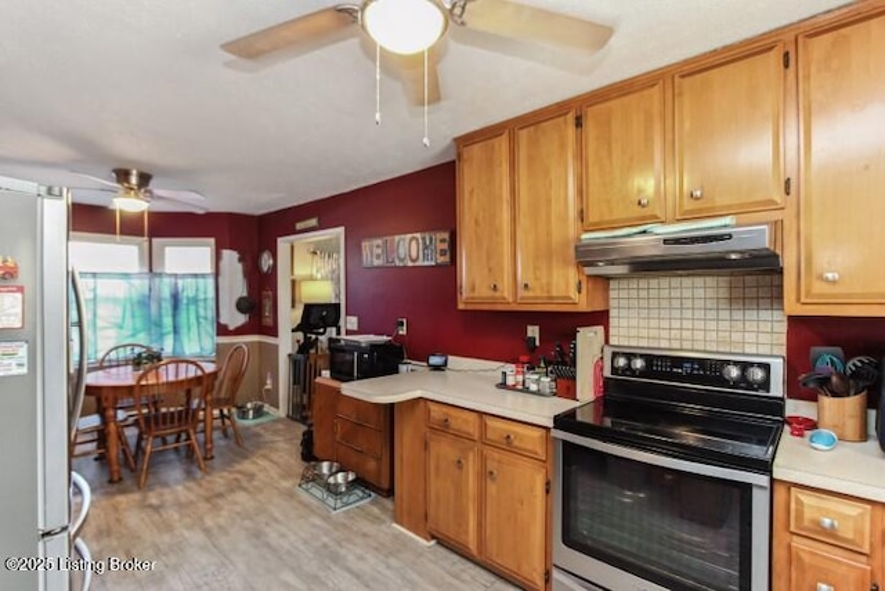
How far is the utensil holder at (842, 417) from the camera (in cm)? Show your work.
Endpoints: (816, 417), (867, 417)
Real size: about 18.0 cm
Apparent size = 867 - 816 = 51 px
Focal length: about 450 px
Depth = focal length * real size / apparent size = 450 * 18.0 / 51 = 158.8 cm
